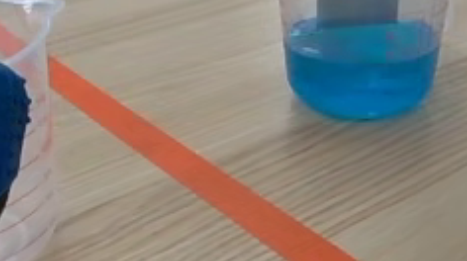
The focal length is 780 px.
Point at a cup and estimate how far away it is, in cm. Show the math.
Position in the image: (363, 20)
Endpoints: (281, 19), (445, 16)
Span in the image = √((445 - 281)² + (19 - 16)²) = 164 px
Physical span ≈ 7.9 cm
Depth = focal length × physical span / span in the image = 780 × 7.9 / 164 = 37.6 cm
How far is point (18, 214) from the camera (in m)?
0.28
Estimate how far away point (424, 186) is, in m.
0.34
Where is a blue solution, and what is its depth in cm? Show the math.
Position in the image: (359, 74)
Endpoints: (287, 69), (433, 72)
Span in the image = √((433 - 287)² + (72 - 69)²) = 146 px
Physical span ≈ 7.3 cm
Depth = focal length × physical span / span in the image = 780 × 7.3 / 146 = 39.0 cm
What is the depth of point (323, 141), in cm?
37.3
